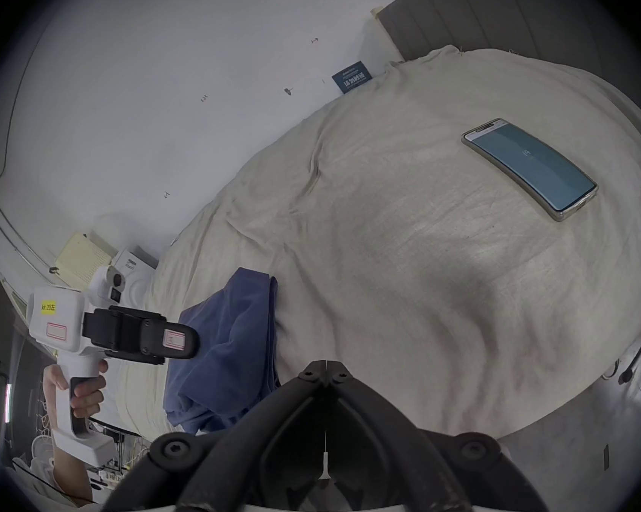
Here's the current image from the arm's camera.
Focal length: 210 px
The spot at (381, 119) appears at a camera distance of 0.36 m.
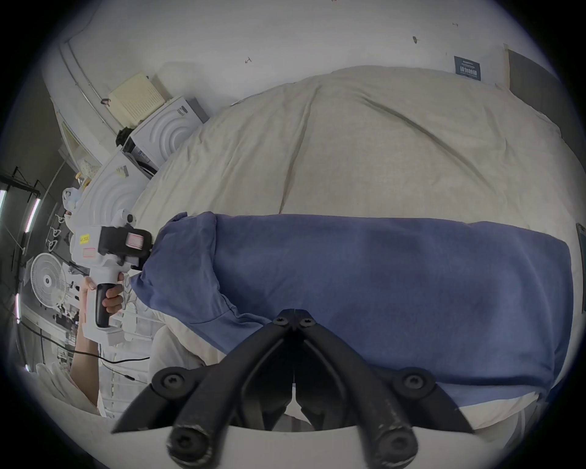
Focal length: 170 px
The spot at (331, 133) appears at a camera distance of 0.26 m.
